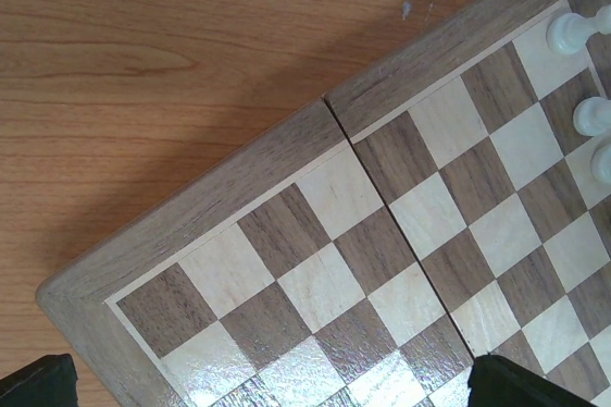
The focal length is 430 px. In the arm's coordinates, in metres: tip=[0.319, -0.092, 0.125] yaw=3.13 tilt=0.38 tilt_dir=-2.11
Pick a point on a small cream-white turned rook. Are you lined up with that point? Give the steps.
Small cream-white turned rook: pixel (570, 31)
Where the gripper would land: (233, 287)
Gap right in the picture: about 0.153 m
Gap up in the picture: about 0.112 m
Picture right, in the arm's axes = (cos(yaw), sin(yaw)) = (cos(3.13), sin(3.13)) = (-1.000, 0.012)
Picture up, in the arm's axes = (-sin(yaw), cos(yaw)) = (-0.012, -1.000)
Move = gap right * picture right + gap up * picture up = 0.153 * (-1.000, 0.012) + 0.112 * (-0.012, -1.000) = (-0.154, -0.110) m
Goal = tip + move = (0.319, -0.092) + (-0.154, -0.110) = (0.165, -0.202) m
Length of the move = sqrt((-0.154)^2 + (-0.110)^2) = 0.189 m
Lined up (within 0.02 m)? 0.189 >= 0.02, so no
